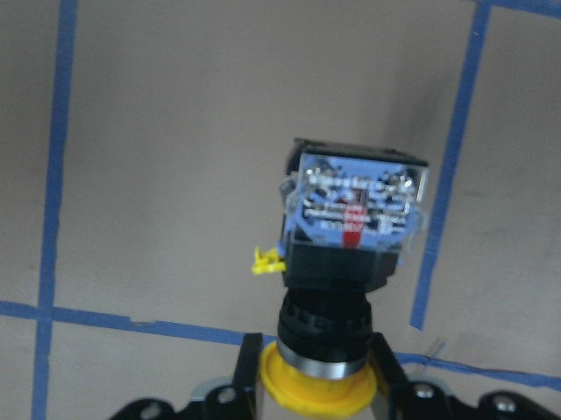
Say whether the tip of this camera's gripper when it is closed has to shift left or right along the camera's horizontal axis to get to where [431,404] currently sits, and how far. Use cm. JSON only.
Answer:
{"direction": "right", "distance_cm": 2.7}

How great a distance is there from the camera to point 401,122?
24.2cm

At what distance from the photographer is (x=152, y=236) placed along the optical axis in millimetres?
248

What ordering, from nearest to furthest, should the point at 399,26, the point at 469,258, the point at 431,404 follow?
1. the point at 431,404
2. the point at 399,26
3. the point at 469,258

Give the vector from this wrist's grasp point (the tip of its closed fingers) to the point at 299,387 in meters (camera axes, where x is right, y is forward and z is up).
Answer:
(-0.007, -0.037, 0.004)

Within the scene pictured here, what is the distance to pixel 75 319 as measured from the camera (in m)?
0.25

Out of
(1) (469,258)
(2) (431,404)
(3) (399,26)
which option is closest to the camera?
(2) (431,404)

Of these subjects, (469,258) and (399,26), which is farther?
(469,258)

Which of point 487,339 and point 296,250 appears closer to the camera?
point 296,250

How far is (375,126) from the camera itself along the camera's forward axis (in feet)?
0.79

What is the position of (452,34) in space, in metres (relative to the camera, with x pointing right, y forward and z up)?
(0.100, 0.236, 0.103)

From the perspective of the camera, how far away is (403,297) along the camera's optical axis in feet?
0.85

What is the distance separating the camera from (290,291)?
0.12m

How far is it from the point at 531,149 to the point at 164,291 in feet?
0.79

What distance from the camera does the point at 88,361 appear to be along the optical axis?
258 millimetres

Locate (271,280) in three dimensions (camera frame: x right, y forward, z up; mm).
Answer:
(-6, 254, -43)

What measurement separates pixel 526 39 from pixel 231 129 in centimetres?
18.1

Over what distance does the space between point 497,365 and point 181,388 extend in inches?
8.15

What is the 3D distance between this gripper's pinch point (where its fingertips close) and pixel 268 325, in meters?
0.10

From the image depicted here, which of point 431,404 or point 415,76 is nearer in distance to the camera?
point 431,404

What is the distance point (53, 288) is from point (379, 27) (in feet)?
0.82

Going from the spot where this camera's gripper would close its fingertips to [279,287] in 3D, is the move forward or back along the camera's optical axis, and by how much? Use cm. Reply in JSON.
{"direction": "forward", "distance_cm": 9.5}

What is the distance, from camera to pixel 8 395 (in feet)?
0.85

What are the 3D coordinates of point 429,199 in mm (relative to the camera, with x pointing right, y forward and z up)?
(91, 250, 8)

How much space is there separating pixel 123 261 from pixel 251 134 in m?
0.11

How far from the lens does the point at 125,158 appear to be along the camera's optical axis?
24.1 centimetres

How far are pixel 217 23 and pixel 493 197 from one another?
0.20 m
